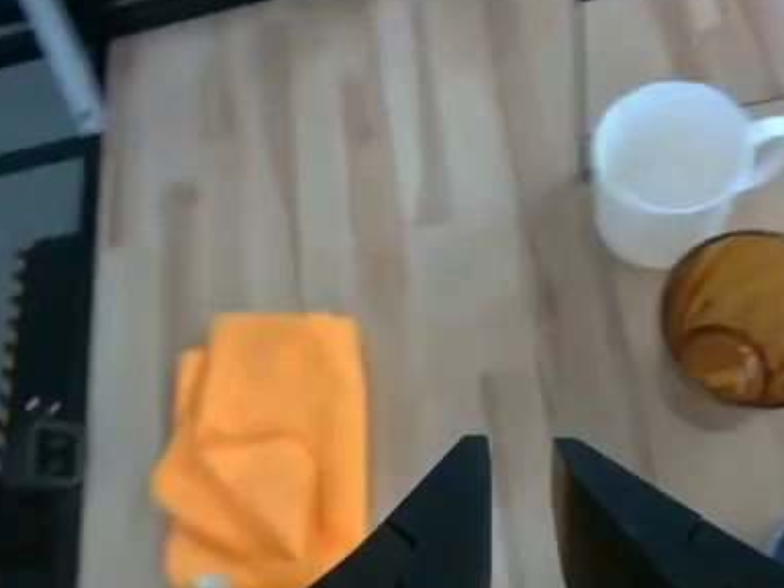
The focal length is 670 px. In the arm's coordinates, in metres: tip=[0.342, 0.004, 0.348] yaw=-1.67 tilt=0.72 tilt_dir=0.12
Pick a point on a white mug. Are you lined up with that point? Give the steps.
White mug: pixel (682, 152)
Spot straight below the gripper: (590, 558)
Gap right in the image ≈ 0.068 m
Gap up in the image ≈ 0.224 m
Image right, in the arm's axes = (cos(yaw), sin(yaw)) = (cos(-1.67), sin(-1.67)) = (-0.099, -0.995)
Image up, in the arm's axes = (-sin(yaw), cos(yaw)) = (0.995, -0.099)
Move = gap right × image right + gap up × image up = 0.068 × (-0.099, -0.995) + 0.224 × (0.995, -0.099) = (0.216, -0.090) m
Target = tip + move = (0.342, 0.004) + (0.216, -0.090) = (0.558, -0.086) m
Length of the move = √(0.216² + (-0.090)²) = 0.234 m
Lined up (within 0.02 m)? 0.234 ≥ 0.02, so no
